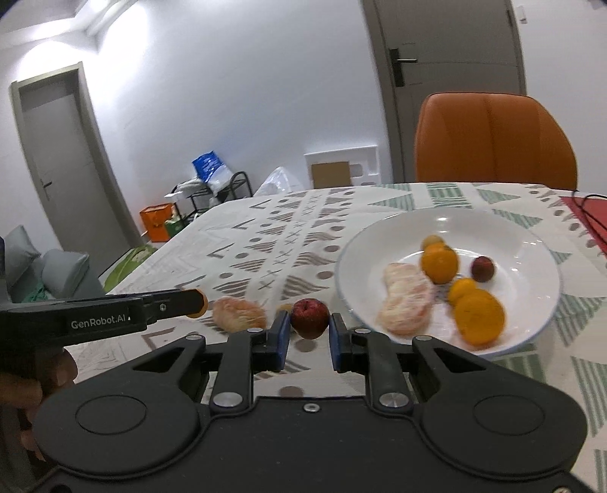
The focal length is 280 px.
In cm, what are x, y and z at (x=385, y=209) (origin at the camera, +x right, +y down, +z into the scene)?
(10.9, -6.1, 40.7)

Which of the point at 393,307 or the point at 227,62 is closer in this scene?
the point at 393,307

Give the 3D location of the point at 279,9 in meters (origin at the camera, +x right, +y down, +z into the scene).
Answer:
(-0.196, -1.460, 1.240)

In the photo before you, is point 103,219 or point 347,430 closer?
point 347,430

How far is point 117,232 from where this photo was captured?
7.656 feet

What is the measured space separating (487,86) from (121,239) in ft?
10.65

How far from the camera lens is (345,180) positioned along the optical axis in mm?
1705

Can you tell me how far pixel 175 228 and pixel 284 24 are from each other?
172.6cm

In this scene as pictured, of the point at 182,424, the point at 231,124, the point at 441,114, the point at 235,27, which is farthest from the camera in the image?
the point at 231,124

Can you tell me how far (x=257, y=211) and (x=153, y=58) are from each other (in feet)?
6.93

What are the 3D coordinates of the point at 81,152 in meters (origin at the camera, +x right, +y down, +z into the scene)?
(-2.131, -0.912, 1.854)

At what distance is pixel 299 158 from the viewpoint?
1780 mm

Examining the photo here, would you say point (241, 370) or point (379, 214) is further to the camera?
point (379, 214)

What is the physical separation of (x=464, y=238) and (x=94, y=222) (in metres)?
2.85

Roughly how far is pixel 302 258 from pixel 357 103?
1464 millimetres

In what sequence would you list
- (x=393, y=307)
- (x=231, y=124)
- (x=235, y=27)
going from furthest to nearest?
(x=231, y=124) > (x=235, y=27) > (x=393, y=307)

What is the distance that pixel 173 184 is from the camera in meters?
2.19

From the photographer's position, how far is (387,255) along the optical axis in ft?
0.95

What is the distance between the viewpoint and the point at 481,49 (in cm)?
104.4

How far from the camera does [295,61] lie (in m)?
1.43

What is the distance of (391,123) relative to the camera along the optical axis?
1.48 meters

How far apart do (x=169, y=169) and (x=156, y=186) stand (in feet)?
0.92

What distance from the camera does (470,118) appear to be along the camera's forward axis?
0.58 m
